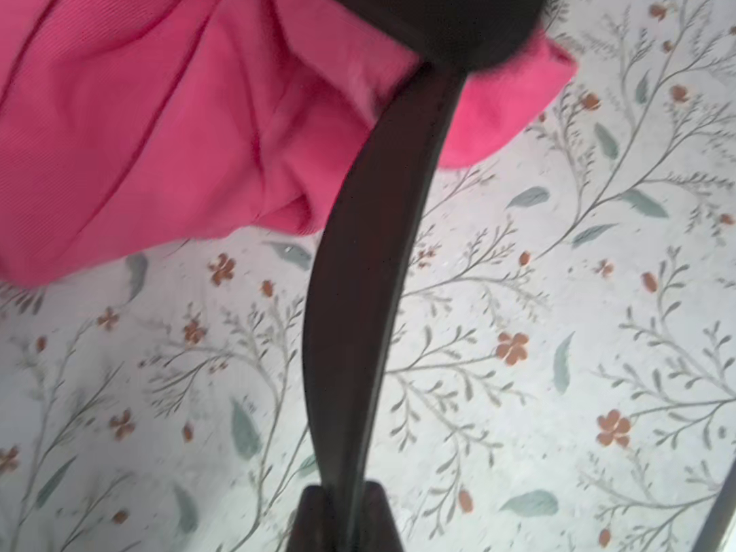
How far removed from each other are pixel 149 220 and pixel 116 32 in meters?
0.082

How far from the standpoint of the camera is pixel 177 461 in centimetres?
24.1

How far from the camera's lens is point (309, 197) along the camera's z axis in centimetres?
24.3

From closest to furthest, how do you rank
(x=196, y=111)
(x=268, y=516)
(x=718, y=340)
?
(x=196, y=111) → (x=268, y=516) → (x=718, y=340)

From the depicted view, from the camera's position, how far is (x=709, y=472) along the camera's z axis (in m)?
0.249

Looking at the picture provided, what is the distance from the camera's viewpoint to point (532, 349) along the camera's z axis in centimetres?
25.7

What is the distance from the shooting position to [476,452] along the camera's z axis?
0.806 ft

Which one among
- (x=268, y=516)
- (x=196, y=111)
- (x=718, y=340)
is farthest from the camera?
(x=718, y=340)

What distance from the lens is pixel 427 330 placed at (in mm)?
256

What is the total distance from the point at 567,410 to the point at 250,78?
0.758ft

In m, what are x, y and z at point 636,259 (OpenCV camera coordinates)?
(0.152, -0.010, 0.267)

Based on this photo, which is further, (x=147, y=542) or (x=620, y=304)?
(x=620, y=304)

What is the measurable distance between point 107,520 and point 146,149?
0.581 feet

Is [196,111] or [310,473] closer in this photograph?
[196,111]

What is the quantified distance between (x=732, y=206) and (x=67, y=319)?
15.30 inches

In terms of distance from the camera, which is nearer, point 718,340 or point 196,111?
point 196,111

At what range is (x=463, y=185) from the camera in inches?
10.71

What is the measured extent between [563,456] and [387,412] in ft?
0.306

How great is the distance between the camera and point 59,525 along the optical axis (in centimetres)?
23.4

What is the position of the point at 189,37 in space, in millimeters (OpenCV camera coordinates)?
(-88, -110, 214)

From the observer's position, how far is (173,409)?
0.805ft

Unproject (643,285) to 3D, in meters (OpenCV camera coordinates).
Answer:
(0.154, 0.004, 0.265)

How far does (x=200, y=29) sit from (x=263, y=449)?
0.202 metres
